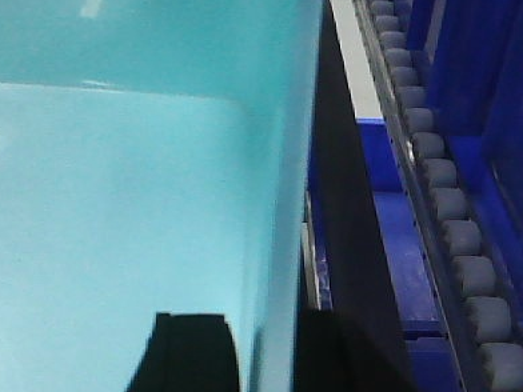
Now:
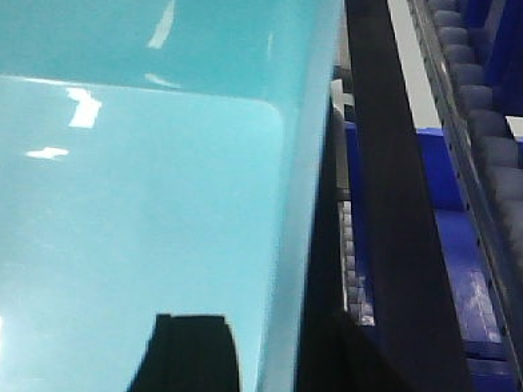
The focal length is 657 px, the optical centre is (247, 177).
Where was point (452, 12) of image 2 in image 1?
[396, 31]
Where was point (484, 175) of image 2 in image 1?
[428, 195]
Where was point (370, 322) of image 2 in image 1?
hidden
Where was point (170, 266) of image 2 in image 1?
hidden
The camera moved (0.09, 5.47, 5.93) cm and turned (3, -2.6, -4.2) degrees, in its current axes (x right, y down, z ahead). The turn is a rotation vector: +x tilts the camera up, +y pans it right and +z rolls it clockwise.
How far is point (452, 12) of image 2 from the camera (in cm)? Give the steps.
In image 1: (396, 31)
Lens distortion: small
Without the rotation = (396, 31) rotated by (-3, 2.6, 4.2) degrees = (435, 78)
Disparity in y = 78 - 12 = 66 px
Pixels from centre = 78 - 177 = -99 px
Depth = (focal length · move down - pixels from centre · move ahead) / disparity = (657 · 5.47 - (-99) · 5.93) / 66 = (3593.79 - (-587.07)) / 66 = 4180.86 / 66 = 63.3 cm
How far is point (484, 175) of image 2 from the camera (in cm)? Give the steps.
In image 1: (428, 195)
Lens distortion: small
Without the rotation = (428, 195) rotated by (-3, 2.6, 4.2) degrees = (458, 245)
Disparity in y = 245 - 175 = 70 px
Pixels from centre = 245 - 177 = 68 px
Depth = (focal length · move down - pixels from centre · move ahead) / disparity = (657 · 5.47 - 68 · 5.93) / 70 = (3593.79 - 403.24) / 70 = 3190.55 / 70 = 45.6 cm
